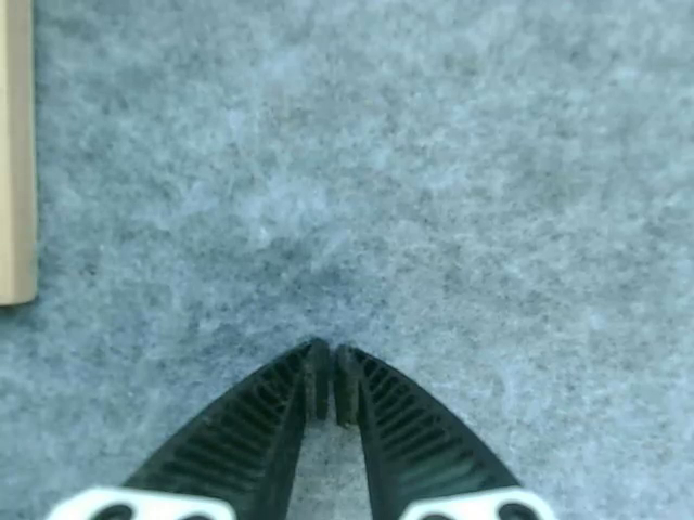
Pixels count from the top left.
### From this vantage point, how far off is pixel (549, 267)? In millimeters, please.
It's about 115mm away.

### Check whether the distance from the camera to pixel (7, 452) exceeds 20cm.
no

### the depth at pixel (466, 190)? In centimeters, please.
Pixel (466, 190) sits about 11.2cm away.

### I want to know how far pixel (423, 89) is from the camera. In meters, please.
Pixel (423, 89) sits about 0.109m away.

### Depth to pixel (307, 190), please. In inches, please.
Depth: 4.4in.

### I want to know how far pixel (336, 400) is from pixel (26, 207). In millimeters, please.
I'd say 82mm.

